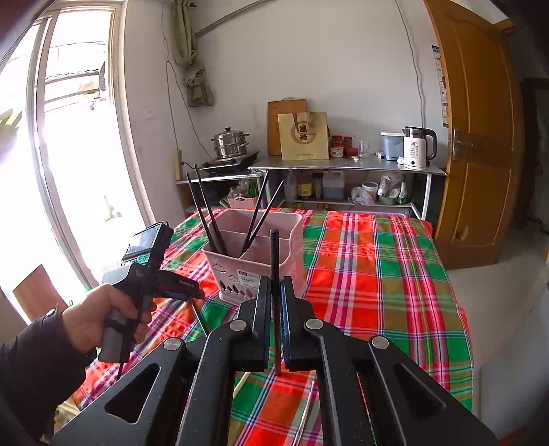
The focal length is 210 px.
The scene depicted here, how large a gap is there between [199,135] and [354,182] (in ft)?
4.44

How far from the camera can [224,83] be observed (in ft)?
4.75

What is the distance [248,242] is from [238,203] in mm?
1132

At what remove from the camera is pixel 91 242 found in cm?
232.9

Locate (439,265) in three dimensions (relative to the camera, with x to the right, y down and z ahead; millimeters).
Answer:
(365, 76, 354)

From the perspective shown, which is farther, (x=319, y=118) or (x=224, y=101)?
(x=224, y=101)

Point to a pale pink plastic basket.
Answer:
(254, 260)

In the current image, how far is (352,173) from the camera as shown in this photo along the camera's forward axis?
1468 mm

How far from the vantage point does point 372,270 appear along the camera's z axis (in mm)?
384

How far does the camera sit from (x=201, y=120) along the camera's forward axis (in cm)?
162.7

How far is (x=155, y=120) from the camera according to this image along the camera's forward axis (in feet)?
3.94

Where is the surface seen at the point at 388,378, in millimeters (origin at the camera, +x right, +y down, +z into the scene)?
(36, 46, 46)

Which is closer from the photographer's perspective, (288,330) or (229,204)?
(288,330)

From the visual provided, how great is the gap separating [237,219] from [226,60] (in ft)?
5.71

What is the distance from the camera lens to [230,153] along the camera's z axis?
1.42 m

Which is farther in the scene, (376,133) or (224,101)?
(224,101)

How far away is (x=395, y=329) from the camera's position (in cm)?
25.4

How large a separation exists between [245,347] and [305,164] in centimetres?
125.3
